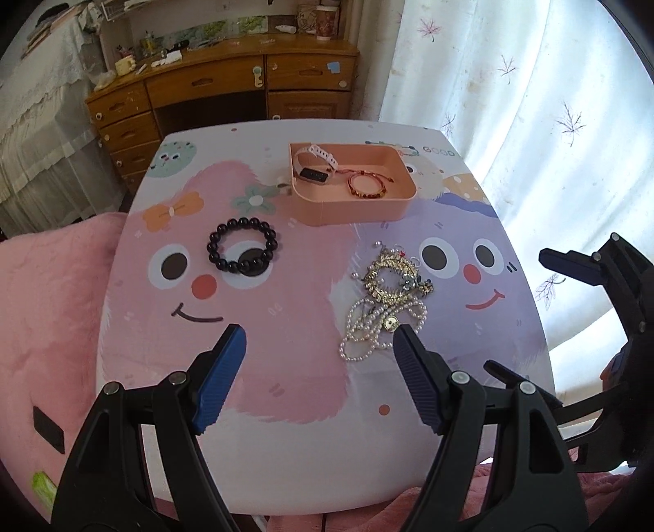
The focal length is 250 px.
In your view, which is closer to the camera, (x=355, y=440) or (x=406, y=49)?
(x=355, y=440)

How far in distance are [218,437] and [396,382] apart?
20.7 centimetres

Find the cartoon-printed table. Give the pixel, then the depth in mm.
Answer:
(286, 450), 204 mm

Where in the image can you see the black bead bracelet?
[243,251]

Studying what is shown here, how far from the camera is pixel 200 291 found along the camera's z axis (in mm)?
287

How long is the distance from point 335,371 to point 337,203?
7.92 inches

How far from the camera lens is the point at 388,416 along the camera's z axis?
22.8cm

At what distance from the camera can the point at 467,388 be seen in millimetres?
65

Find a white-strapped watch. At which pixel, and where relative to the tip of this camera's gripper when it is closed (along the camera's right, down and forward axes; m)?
[313, 174], offset (-0.011, -0.166, 0.256)

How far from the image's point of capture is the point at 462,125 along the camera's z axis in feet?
1.461

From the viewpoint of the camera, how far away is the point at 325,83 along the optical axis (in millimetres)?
819

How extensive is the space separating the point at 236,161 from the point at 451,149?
0.472m

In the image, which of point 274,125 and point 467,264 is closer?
point 467,264

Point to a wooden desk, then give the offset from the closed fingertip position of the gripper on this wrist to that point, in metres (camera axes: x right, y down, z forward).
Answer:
[229, 78], offset (-0.346, -0.712, 0.602)

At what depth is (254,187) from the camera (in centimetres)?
37.9

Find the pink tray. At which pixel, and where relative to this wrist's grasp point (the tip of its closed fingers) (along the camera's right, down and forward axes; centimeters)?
(360, 205), offset (5.2, -10.2, 19.1)

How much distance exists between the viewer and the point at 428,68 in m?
0.475

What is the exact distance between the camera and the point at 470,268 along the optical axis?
33.1 centimetres

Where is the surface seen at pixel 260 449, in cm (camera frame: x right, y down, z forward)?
(-6.3, 20.3, 20.2)

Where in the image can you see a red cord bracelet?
[368, 186]

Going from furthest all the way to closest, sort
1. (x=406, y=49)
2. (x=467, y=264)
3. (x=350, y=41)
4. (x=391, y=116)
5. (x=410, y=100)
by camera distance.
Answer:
(x=350, y=41) > (x=391, y=116) > (x=410, y=100) > (x=406, y=49) > (x=467, y=264)

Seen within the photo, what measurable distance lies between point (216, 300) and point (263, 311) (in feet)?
0.201

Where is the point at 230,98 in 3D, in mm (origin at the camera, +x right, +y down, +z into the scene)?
(-360, -635, 814)
